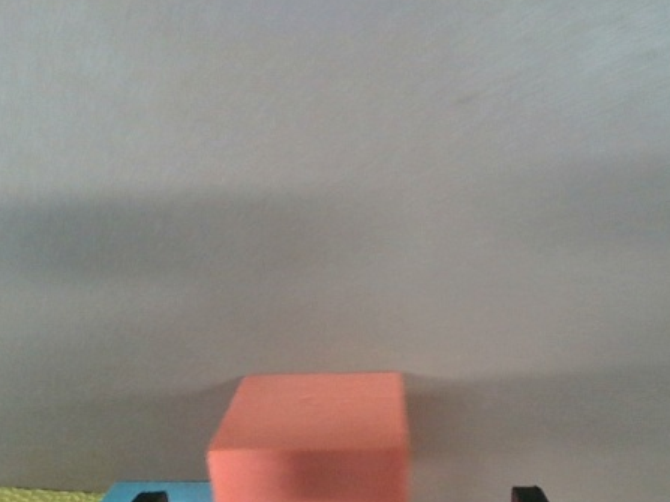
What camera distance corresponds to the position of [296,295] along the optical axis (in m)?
0.229

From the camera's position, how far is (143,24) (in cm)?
21.4

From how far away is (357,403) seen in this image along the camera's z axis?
8.16 inches

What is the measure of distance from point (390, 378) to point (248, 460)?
7.0 centimetres

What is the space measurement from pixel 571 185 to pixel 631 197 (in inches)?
0.92

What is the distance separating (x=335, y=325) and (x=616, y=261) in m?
0.112

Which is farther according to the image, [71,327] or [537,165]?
[71,327]

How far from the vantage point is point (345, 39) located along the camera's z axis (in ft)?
0.686

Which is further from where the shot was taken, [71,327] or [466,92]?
[71,327]

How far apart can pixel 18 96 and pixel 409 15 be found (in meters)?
0.144

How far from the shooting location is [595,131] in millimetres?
207

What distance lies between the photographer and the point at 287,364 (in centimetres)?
23.5

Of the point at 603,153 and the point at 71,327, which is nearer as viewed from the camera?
the point at 603,153

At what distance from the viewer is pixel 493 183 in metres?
0.214

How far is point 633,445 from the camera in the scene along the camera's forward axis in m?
0.230

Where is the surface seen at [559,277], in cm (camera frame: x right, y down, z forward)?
(8.7, 1.0, 21.9)

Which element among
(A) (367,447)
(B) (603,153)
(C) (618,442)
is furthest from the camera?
(C) (618,442)

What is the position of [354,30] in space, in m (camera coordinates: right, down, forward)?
(0.007, -0.077, 0.208)

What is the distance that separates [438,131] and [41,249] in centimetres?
15.9

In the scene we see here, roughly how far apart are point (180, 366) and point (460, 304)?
0.116 meters

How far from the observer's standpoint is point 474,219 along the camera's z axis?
217 mm

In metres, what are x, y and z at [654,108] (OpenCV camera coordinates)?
(0.116, -0.052, 0.204)

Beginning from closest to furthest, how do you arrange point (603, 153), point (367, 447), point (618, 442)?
point (367, 447)
point (603, 153)
point (618, 442)
